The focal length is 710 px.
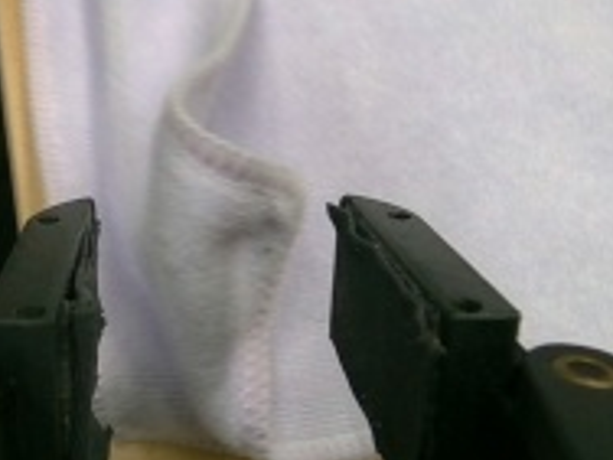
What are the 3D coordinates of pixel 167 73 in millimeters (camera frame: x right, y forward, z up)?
(-38, 189, 43)

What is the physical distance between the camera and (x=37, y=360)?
69mm

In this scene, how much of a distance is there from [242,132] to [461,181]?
6.2cm

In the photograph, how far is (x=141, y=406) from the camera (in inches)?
6.39

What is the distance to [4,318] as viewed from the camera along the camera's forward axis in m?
0.069

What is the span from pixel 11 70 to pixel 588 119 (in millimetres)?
168

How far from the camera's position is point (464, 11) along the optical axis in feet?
0.758

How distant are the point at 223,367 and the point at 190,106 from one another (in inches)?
2.65

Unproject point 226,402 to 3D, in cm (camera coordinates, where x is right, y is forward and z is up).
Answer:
(-1.9, 16.2, -3.9)

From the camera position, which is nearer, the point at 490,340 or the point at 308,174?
the point at 490,340

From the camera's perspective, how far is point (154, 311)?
167 mm

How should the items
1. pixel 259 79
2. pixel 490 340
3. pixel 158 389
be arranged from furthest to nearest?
pixel 259 79
pixel 158 389
pixel 490 340

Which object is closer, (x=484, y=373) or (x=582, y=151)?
(x=484, y=373)

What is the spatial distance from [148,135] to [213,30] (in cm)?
3.9

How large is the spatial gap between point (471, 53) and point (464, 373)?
0.166 m

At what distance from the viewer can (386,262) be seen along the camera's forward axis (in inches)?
3.51

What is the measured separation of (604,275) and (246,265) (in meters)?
0.100

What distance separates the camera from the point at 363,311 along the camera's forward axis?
0.314 feet

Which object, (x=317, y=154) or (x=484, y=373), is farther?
(x=317, y=154)

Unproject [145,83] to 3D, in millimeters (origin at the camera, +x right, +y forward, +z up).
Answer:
(-44, 187, 40)

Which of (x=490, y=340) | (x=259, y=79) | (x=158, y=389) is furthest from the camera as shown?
(x=259, y=79)

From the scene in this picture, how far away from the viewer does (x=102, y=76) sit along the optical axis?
0.618 ft

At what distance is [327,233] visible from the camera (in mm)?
193
